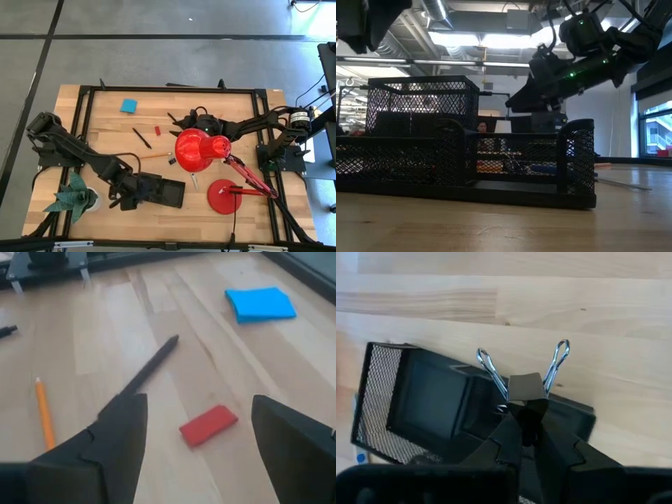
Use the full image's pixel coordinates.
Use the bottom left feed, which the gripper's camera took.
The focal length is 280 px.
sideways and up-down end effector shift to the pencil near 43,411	left 13.3cm, down 7.5cm
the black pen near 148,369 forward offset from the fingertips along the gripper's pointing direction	17.2cm
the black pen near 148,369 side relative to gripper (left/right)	left
